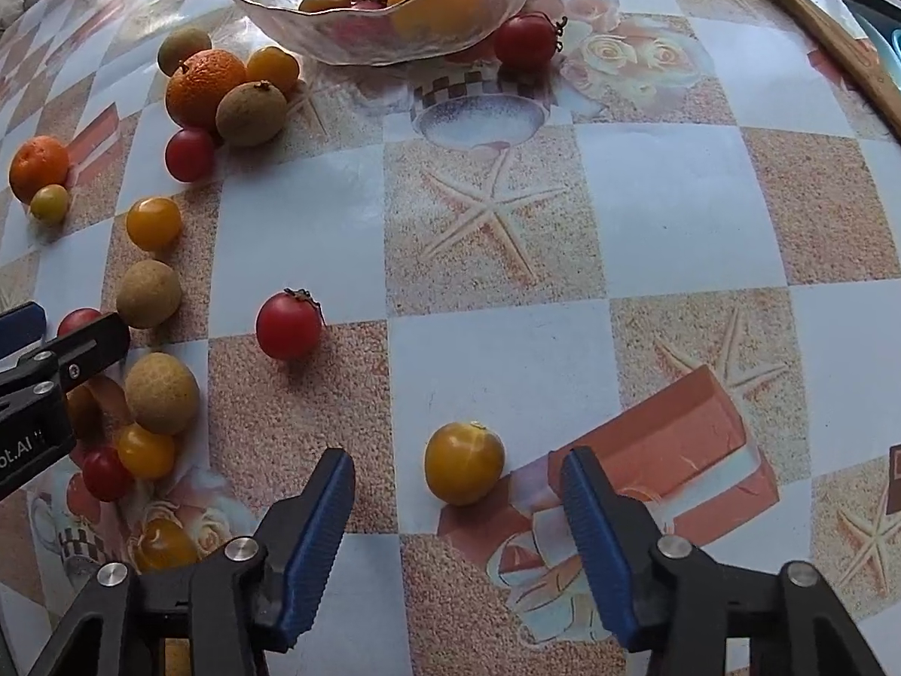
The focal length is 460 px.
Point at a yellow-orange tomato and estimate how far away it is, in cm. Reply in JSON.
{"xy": [465, 454], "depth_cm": 11.2}
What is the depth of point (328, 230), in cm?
14.6
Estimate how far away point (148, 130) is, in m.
0.170
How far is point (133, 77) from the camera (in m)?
0.183
